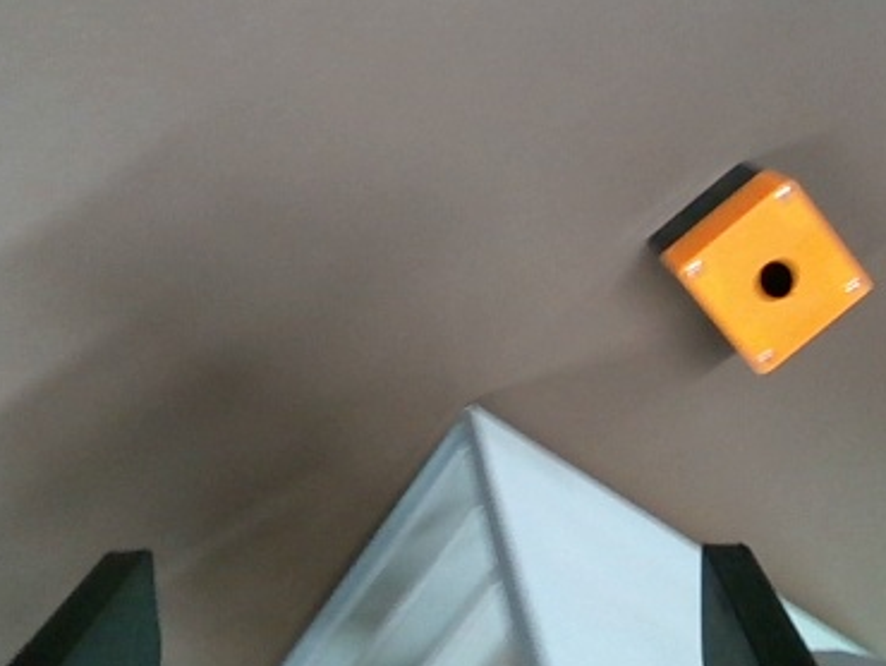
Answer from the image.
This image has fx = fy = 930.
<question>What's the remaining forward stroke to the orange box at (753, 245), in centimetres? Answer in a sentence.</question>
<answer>Along the tool axis, the orange box at (753, 245) sits beyond the tool tip by 30.9 centimetres.</answer>
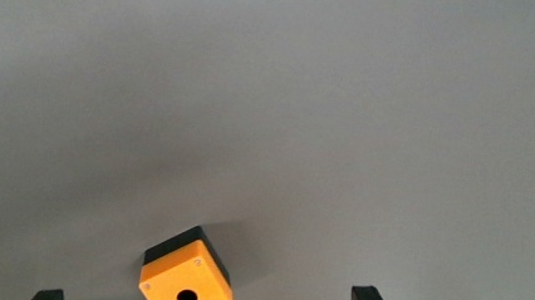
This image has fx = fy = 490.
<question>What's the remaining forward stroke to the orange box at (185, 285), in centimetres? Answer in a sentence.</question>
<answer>Along the tool axis, the orange box at (185, 285) sits beyond the tool tip by 31.9 centimetres.</answer>
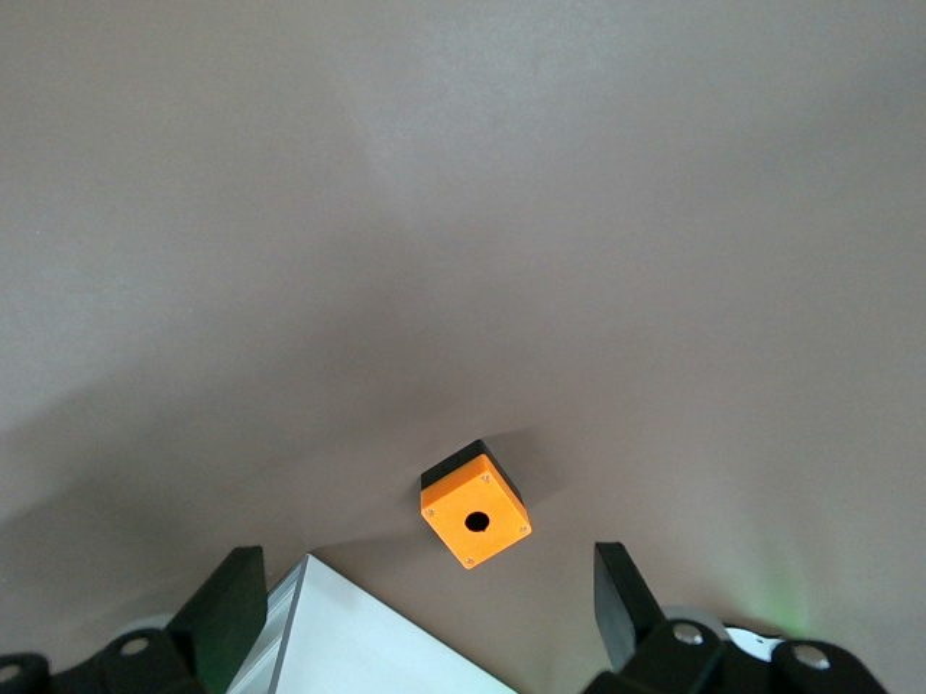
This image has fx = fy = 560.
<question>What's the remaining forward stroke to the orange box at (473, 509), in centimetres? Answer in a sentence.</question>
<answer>Along the tool axis, the orange box at (473, 509) sits beyond the tool tip by 32.0 centimetres.</answer>
